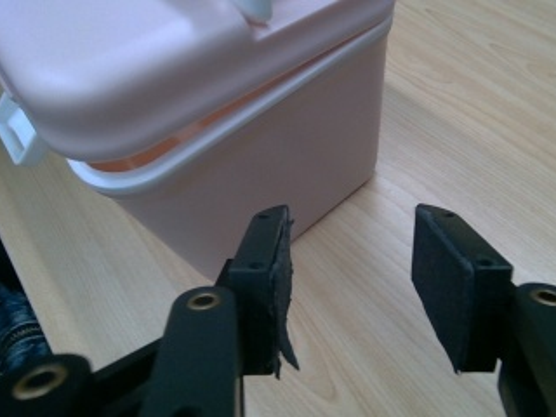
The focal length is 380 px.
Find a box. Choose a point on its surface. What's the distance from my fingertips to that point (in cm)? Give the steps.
Where the fingertips would meet: pixel (350, 230), depth: about 11.2 cm
Box: pixel (205, 108), depth: about 13.7 cm
Forward = object depth - fingertip depth = 13.7 - 11.2 = 2.5 cm
Right of the fingertips: about -5.0 cm
Down from the fingertips: about -4.3 cm
Total distance = sqrt(forward^2 + right^2 + down^2) = sqrt(2.5^2 + (-5.0)^2 + (-4.3)^2) = 7.1 cm
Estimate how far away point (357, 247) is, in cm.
25.5
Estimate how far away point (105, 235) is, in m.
0.279
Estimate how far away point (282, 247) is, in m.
0.091
